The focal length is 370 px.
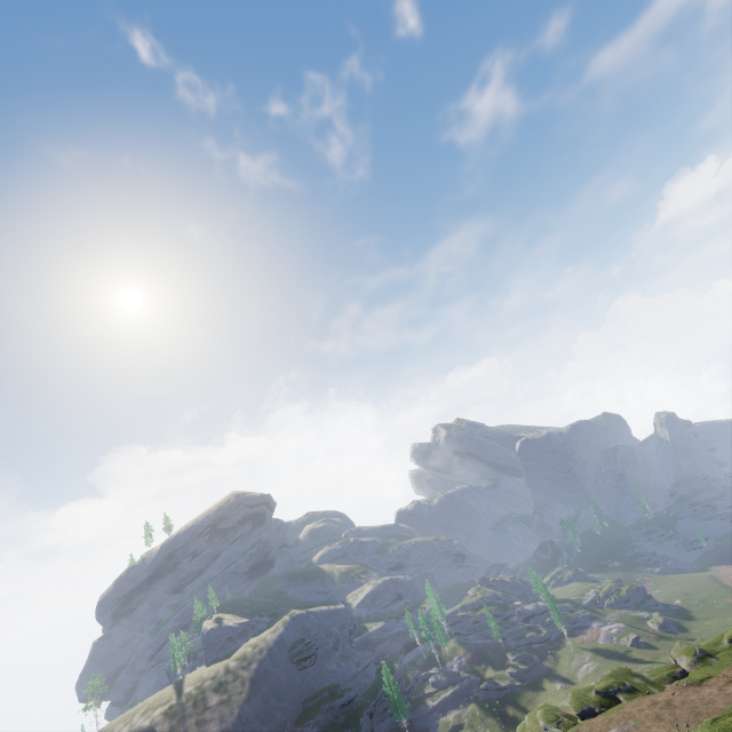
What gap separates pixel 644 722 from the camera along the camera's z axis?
38000mm

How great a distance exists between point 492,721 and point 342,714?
105ft

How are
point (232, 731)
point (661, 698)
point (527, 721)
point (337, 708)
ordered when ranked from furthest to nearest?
point (337, 708) > point (232, 731) > point (527, 721) > point (661, 698)

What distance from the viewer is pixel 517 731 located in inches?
1812

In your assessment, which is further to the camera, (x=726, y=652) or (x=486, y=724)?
(x=486, y=724)

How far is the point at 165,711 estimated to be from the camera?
77750 millimetres

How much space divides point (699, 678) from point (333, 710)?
6971 cm

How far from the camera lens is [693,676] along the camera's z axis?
44.3 meters

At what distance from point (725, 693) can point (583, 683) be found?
1898 inches

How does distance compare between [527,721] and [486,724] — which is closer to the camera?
[527,721]

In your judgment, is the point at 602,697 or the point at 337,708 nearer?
the point at 602,697

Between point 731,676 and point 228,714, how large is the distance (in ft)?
285

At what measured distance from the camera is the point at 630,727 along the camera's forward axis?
37969 mm

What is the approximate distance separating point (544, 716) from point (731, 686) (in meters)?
20.4

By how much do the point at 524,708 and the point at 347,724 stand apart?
37.8 m

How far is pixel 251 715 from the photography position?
77062mm

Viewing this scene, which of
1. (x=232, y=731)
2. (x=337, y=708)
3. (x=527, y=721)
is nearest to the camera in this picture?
(x=527, y=721)

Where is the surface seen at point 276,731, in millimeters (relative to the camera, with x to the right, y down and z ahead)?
(-18751, 76318, 76438)

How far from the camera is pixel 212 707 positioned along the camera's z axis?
7788 cm

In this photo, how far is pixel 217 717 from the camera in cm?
7588

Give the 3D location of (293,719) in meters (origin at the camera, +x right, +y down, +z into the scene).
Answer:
(-15.76, 76.83, 79.44)

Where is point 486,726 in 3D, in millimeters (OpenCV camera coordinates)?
(25448, 76102, 77188)

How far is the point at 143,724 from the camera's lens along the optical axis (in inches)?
3009
